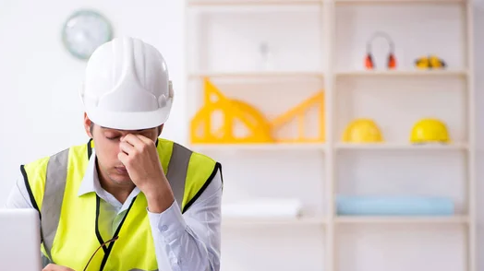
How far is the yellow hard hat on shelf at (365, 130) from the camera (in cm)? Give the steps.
Edge pixels: (342, 136), (382, 136)
Real size: about 17.3 cm
Size in the image = 382 - 342 = 40 px
Focal length: about 1230 px
Distance from the camera = focal length * real size / size in the image = 1230 * 17.3 / 40 = 532.0 cm
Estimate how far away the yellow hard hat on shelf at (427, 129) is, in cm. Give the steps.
Edge pixels: (410, 136), (449, 135)
Real size: about 17.0 cm
Size in the image = sqrt((449 - 410)^2 + (136 - 135)^2) = 39 px
Distance from the camera = focal length * real size / size in the image = 1230 * 17.0 / 39 = 536.2 cm
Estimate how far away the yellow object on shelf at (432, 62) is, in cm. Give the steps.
Edge pixels: (414, 63), (445, 62)
Real size: about 13.4 cm
Size in the image = sqrt((445 - 414)^2 + (63 - 62)^2) = 31 px
Distance from the camera = focal length * real size / size in the image = 1230 * 13.4 / 31 = 531.7 cm
